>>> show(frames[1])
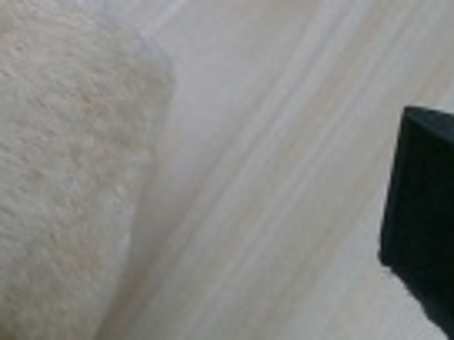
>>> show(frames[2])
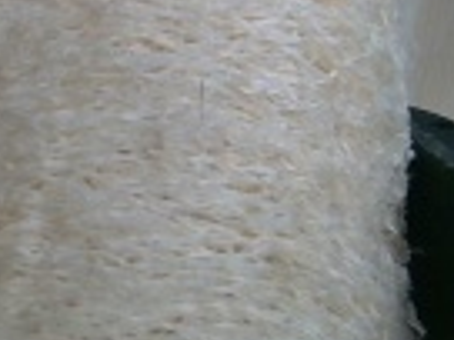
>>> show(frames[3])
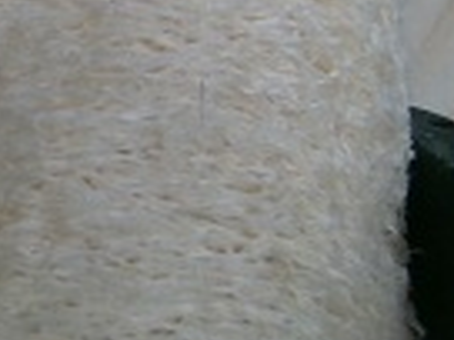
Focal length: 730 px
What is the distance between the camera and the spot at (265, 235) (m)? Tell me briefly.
Measured from the camera, the spot at (265, 235) is 0.066m away.

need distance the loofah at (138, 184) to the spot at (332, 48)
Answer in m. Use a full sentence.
The vector from the loofah at (138, 184) to the spot at (332, 48) has a length of 0.026m.

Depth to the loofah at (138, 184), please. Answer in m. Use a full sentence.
The distance from the camera to the loofah at (138, 184) is 0.063m.

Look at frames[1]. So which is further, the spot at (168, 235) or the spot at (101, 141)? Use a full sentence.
Between the spot at (168, 235) and the spot at (101, 141), the greater distance from the camera belongs to the spot at (168, 235).

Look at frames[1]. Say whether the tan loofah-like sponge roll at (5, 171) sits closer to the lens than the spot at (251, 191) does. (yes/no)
Yes

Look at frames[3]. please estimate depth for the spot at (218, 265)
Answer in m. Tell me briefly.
The spot at (218, 265) is at a depth of 0.064m.

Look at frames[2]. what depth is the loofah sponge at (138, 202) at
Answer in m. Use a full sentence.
The z-distance from the camera to the loofah sponge at (138, 202) is 0.063m.

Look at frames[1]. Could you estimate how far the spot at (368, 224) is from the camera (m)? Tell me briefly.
The depth of the spot at (368, 224) is 0.205m.

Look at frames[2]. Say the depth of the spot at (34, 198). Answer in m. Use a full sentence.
The camera sees the spot at (34, 198) at a depth of 0.061m.

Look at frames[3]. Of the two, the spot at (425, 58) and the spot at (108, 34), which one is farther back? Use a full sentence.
Out of the spot at (425, 58) and the spot at (108, 34), the one further from the camera is the spot at (425, 58).

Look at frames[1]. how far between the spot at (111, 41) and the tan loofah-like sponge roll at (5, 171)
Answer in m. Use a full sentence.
In the real scene, the spot at (111, 41) and the tan loofah-like sponge roll at (5, 171) are separated by 0.037m, point to point.

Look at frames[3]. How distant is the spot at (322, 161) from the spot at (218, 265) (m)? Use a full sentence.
The straight-line distance between the spot at (218, 265) and the spot at (322, 161) is 0.015m.

